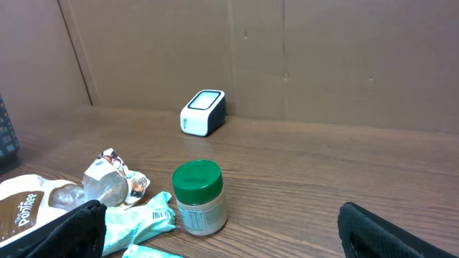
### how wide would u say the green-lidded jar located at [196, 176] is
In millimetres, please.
around 61 millimetres

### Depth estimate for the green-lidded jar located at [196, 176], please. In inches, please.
around 12.0 inches

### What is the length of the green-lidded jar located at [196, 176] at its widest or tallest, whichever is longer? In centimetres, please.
around 10.1 centimetres

